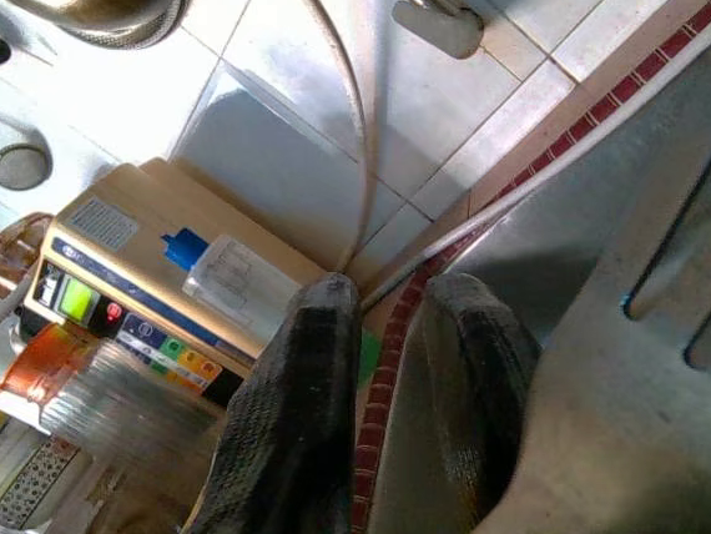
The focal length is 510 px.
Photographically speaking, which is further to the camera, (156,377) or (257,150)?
(257,150)

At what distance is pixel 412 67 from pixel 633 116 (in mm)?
192

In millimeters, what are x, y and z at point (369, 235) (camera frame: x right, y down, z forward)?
(16, -36, 564)

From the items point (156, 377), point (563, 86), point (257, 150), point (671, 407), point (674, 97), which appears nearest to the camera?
point (671, 407)

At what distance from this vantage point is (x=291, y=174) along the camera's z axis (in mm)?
542

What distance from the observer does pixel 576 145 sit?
0.367 meters

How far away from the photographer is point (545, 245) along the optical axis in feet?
1.367

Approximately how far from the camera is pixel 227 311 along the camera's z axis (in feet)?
1.335

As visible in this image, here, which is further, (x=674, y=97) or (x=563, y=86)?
(x=563, y=86)

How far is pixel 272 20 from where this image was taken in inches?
17.87

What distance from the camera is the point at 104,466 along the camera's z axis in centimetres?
47.7

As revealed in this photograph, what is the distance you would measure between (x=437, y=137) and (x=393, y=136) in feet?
0.140

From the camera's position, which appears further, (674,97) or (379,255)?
(379,255)

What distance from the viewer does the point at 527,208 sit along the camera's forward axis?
403 mm

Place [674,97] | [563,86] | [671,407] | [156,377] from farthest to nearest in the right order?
[156,377], [563,86], [674,97], [671,407]

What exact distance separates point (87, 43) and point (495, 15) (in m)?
0.400

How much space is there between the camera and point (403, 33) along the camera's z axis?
0.433 meters

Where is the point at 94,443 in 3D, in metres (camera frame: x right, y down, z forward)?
(-0.243, 0.164, 0.465)

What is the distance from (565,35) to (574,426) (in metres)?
0.429

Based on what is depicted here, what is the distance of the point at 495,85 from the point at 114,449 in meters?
0.484

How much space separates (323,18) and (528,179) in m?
0.226

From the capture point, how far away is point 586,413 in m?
0.060

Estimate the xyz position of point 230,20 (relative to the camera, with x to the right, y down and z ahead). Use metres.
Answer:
(-0.118, -0.232, 0.465)
